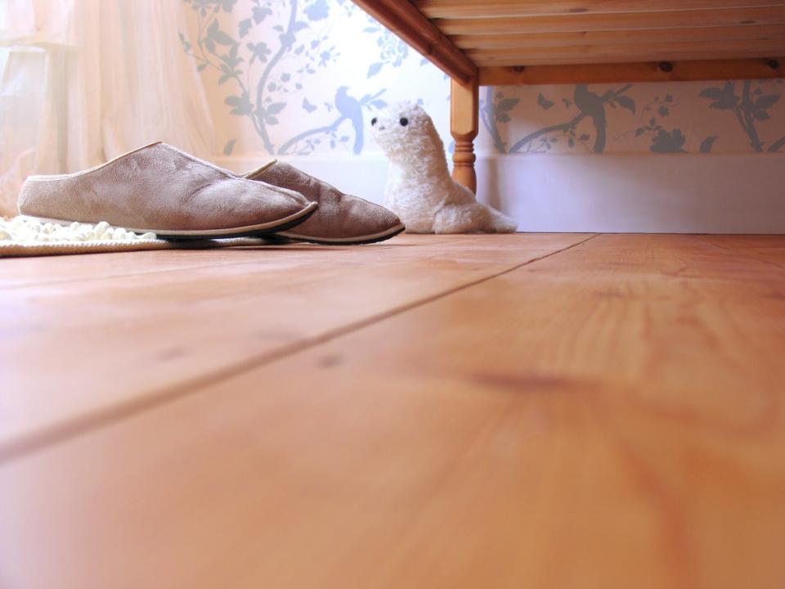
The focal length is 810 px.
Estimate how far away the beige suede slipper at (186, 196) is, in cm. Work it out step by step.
Edge pixels: (35, 175), (310, 215)
Actual size parallel to the image plane: about 28.7 cm
Apparent size = sqrt((310 - 35)^2 + (215 - 175)^2) = 278 px
Distance from the camera = focal length * actual size / apparent size = 810 * 28.7 / 278 = 83.6 cm
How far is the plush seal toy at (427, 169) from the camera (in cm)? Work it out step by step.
Edge pixels: (398, 103), (501, 233)
Actual size parallel to the image plane: about 33.0 cm
Apparent size = sqrt((501 - 398)^2 + (233 - 103)^2) = 166 px
Distance from the camera = focal length * actual size / apparent size = 810 * 33.0 / 166 = 161.0 cm
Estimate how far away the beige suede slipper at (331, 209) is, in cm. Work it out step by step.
Edge pixels: (245, 174), (389, 238)
Actual size parallel to the image plane: about 18.5 cm
Apparent size = sqrt((389 - 245)^2 + (238 - 174)^2) = 158 px
Distance from the camera = focal length * actual size / apparent size = 810 * 18.5 / 158 = 94.8 cm
